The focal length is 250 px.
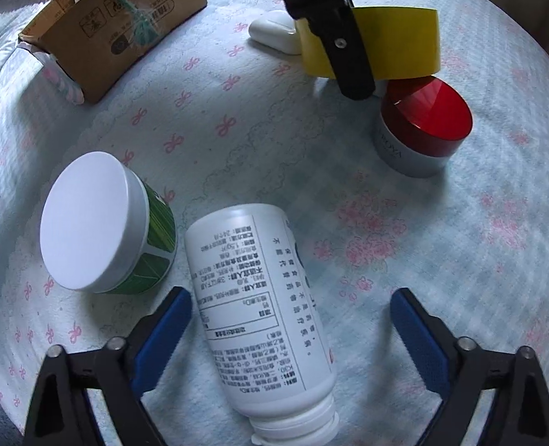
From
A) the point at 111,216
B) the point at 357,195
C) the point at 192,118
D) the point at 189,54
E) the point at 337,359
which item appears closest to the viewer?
the point at 111,216

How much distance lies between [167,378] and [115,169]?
0.372ft

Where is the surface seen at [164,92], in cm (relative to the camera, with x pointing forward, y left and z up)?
(16.6, 8.9, 10.3)

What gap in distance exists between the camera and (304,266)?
0.412 ft

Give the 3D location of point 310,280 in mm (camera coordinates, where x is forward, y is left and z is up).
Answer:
(123, -18, -29)

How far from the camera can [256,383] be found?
3.20 inches

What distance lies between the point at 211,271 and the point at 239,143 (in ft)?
0.281

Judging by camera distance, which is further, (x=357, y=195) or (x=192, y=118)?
(x=192, y=118)

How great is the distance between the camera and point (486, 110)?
0.137 meters

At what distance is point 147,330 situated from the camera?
0.256 ft

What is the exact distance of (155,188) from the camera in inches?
5.73

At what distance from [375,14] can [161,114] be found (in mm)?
155

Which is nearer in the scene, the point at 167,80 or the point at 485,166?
the point at 485,166

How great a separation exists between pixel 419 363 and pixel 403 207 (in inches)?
3.35

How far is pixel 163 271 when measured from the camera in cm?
12.4

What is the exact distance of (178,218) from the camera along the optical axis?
0.139 meters

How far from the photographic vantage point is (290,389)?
79 millimetres

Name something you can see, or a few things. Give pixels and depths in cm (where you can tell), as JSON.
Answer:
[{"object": "box", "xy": [117, 20]}, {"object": "green tin", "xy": [105, 224], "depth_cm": 8.8}]
